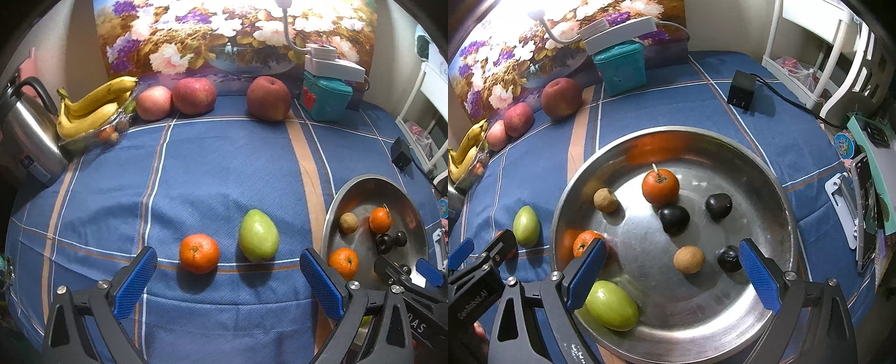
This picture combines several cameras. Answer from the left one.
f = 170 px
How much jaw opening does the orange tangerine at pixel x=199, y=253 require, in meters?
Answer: ~0.038 m.
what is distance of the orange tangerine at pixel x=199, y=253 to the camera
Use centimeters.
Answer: ~14.5 cm.
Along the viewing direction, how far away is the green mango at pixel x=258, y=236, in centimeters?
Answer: ~14.8 cm.
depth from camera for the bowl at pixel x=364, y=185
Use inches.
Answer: ~6.9 in.
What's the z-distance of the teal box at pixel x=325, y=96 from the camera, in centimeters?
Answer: ~21.8 cm.
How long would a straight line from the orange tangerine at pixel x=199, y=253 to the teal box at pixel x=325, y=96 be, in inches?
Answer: ~11.8 in.
